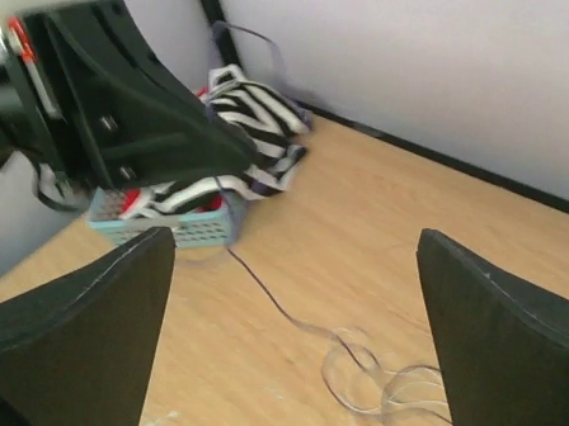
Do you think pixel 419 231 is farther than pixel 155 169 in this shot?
Yes

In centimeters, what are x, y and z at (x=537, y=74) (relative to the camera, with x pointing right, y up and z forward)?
(29.8, 16.3, 56.1)

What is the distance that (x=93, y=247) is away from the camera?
32.12 inches

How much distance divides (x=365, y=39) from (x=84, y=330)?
70.3cm

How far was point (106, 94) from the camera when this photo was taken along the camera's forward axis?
260mm

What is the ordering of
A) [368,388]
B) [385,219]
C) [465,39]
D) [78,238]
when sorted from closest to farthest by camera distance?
[368,388] < [465,39] < [385,219] < [78,238]

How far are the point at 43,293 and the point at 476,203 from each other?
65.3 centimetres

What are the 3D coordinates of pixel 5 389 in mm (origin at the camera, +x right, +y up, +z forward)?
(-40, -25, 74)

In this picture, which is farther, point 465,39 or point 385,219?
point 385,219

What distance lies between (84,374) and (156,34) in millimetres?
884

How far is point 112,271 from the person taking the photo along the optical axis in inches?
4.30

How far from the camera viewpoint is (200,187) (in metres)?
0.698

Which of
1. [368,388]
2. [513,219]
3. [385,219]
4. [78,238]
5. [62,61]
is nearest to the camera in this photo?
[62,61]

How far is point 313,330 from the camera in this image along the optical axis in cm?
61.5

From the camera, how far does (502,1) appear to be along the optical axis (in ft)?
1.732

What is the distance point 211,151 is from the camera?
0.870 ft

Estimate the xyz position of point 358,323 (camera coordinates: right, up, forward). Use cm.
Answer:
(8.9, -13.3, 60.3)

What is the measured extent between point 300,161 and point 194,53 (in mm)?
335

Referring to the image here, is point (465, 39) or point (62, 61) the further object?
point (465, 39)

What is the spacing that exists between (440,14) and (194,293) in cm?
48.8

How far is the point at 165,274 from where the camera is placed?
0.484 feet

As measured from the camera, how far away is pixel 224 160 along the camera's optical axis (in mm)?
267

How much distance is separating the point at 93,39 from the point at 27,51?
3.1cm
